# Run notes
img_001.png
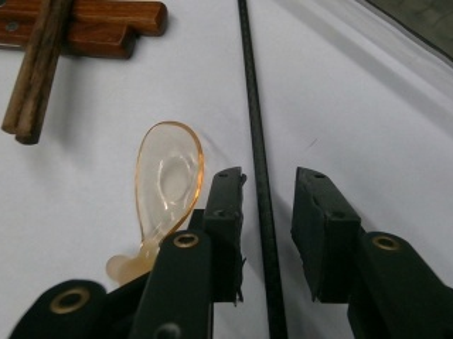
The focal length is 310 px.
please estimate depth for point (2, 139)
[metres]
about 0.140 m
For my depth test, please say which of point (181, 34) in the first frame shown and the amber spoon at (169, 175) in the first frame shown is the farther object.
point (181, 34) in the first frame shown
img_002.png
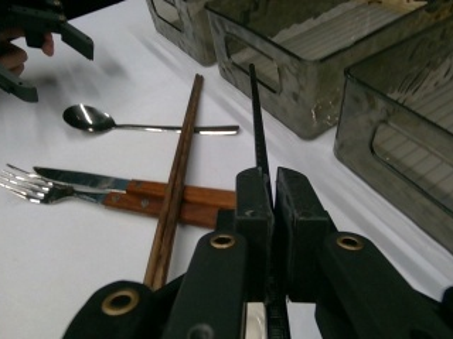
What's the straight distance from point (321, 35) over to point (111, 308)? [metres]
about 0.393 m
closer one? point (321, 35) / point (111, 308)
point (111, 308)
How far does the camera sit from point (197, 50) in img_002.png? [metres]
about 0.357 m
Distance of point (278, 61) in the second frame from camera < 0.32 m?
yes
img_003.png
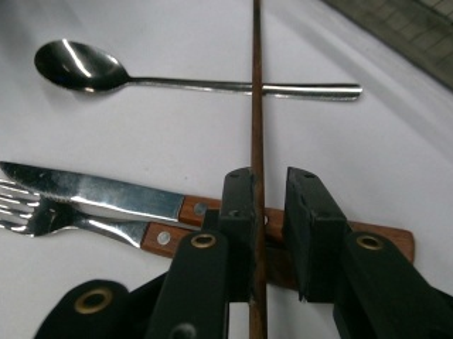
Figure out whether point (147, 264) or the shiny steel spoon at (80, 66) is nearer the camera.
point (147, 264)
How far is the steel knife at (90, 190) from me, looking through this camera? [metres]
about 0.153 m
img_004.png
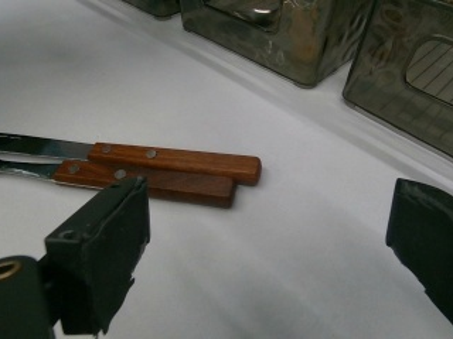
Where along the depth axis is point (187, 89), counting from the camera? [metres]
about 0.230 m
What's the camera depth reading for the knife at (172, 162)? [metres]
about 0.170 m
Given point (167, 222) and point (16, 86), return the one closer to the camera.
point (167, 222)
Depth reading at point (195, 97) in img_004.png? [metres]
about 0.223 m
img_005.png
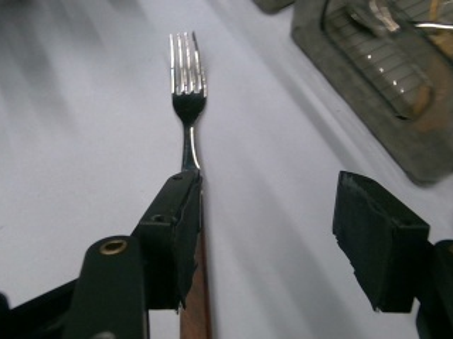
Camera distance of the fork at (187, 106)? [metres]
about 0.215 m
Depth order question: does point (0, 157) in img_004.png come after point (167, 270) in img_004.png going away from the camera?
yes
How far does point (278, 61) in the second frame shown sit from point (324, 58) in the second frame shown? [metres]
about 0.039 m
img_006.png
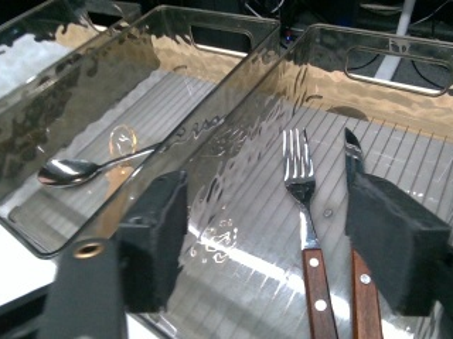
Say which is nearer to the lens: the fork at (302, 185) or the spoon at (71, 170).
the fork
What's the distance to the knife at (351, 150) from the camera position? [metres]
about 0.262 m
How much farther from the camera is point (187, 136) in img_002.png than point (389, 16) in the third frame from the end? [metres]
0.112 m
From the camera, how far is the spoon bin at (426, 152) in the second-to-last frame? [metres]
about 0.162 m
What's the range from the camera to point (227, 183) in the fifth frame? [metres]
about 0.193 m
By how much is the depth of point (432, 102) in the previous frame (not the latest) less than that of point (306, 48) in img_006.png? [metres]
0.133 m
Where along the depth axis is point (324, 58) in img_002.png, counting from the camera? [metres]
about 0.207 m
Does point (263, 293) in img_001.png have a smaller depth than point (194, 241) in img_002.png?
yes
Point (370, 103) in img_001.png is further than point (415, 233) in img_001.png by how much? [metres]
about 0.023 m
